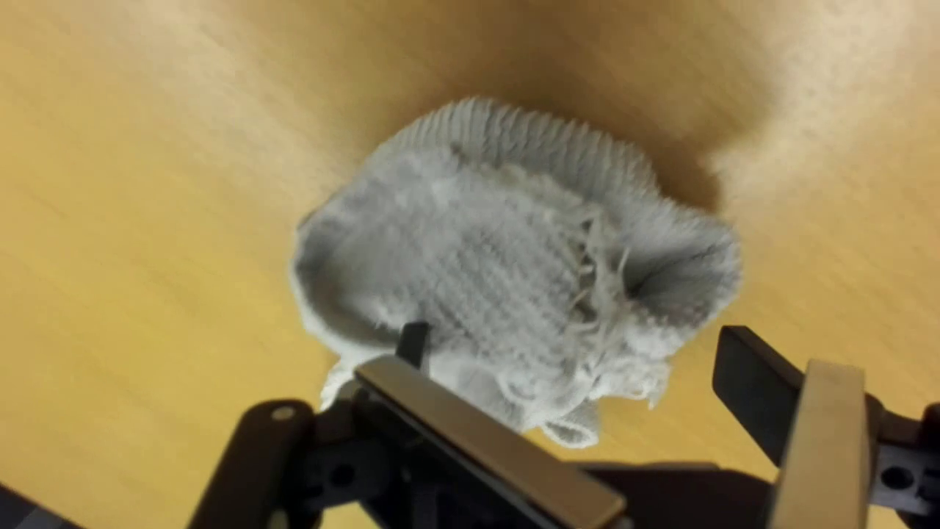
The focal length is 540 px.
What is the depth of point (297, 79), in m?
0.216
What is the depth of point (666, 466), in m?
0.096
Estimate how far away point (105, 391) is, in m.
0.391
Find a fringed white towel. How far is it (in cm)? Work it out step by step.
Location: (504, 234)
Endpoints: (297, 234), (725, 306)
Size in the image = √((725 - 297)² + (306 - 234)²) = 434 px
True size ≈ 14.1 cm
Distance from the camera = focal length × true size / size in the image = 540 × 14.1 / 434 = 17.5 cm
